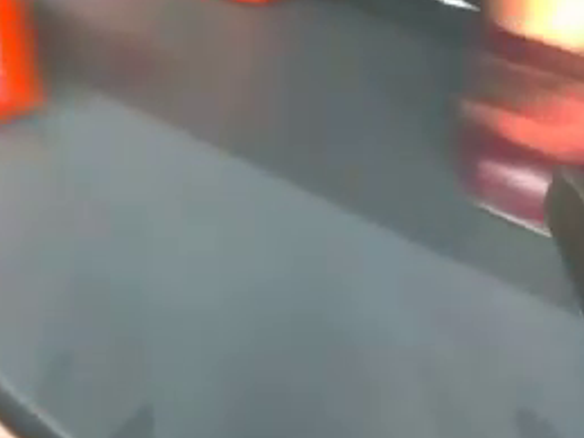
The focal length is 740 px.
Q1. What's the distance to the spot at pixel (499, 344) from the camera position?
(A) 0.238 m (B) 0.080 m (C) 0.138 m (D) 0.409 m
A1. (A)

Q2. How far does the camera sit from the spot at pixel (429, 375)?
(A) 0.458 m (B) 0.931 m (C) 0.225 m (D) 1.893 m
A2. (C)

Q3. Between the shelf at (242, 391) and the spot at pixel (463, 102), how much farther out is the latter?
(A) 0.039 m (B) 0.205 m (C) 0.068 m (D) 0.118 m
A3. (D)

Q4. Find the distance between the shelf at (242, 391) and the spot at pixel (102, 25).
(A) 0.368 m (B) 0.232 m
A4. (B)

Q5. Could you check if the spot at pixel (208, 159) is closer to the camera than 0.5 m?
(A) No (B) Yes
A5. (B)

